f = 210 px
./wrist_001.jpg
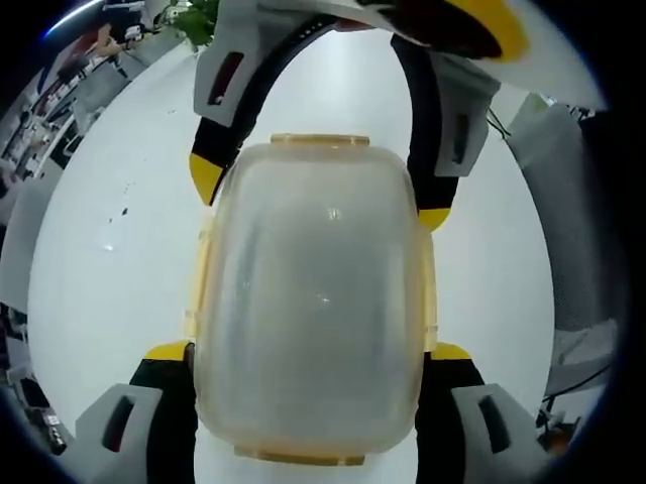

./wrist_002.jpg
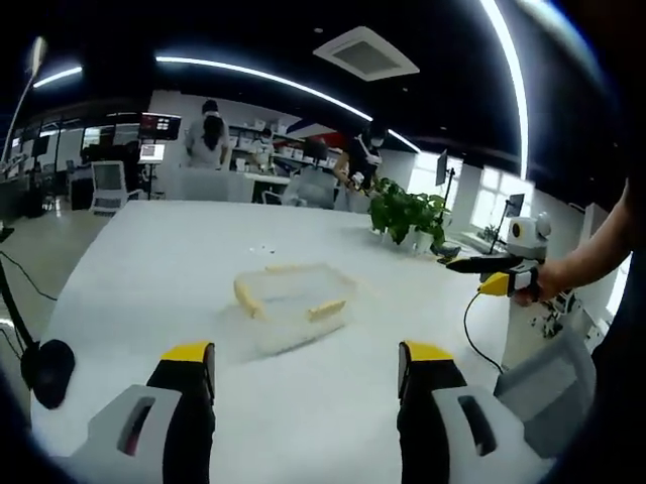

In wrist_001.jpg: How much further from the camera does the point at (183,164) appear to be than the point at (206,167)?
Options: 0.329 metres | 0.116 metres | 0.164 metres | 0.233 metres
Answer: 0.116 metres
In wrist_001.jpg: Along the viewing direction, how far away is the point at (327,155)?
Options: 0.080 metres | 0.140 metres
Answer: 0.140 metres
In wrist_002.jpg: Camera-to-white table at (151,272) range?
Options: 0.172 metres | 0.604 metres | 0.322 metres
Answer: 0.322 metres
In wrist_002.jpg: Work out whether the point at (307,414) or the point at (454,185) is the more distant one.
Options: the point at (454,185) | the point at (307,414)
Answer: the point at (454,185)
